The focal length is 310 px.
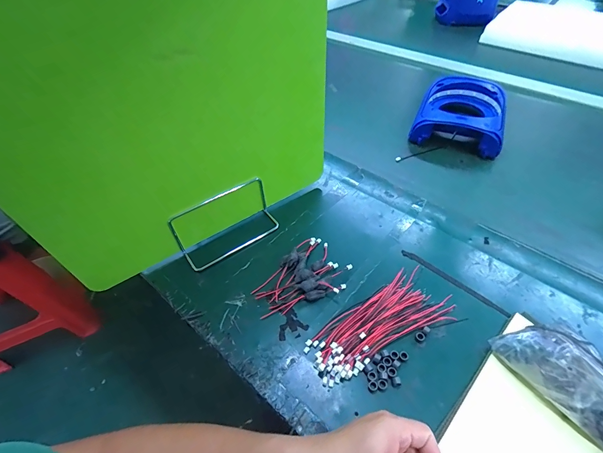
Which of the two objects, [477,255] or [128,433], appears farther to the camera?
[477,255]

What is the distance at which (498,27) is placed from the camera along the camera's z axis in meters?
0.88

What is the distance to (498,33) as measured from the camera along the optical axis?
2.871 feet

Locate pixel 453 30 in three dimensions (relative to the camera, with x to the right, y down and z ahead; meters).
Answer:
(0.483, -0.623, 0.990)

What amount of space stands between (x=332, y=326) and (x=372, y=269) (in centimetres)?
10.8

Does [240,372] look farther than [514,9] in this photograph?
No

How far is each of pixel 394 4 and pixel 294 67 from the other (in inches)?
39.38

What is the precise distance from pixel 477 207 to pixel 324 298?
0.31 m

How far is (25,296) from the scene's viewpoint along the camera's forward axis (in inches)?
34.49

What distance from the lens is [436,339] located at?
379 millimetres

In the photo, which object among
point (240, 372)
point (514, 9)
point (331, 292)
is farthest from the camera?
point (514, 9)

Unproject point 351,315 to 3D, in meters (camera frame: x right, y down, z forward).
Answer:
(0.064, 0.112, 0.394)

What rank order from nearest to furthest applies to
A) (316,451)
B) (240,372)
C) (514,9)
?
1. (316,451)
2. (240,372)
3. (514,9)

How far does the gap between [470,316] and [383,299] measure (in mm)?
110

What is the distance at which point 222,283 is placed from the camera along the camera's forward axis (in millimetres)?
435

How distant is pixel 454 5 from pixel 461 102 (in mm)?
519

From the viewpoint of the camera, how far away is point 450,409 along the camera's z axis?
1.072 ft

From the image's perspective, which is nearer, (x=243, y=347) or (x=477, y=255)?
(x=243, y=347)

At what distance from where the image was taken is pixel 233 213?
0.48 m

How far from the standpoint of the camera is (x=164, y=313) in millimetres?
1095

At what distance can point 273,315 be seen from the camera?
1.321 ft

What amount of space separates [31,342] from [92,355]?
0.600 feet

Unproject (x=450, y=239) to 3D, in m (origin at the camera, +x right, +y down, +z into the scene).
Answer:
(0.227, 0.021, 0.474)
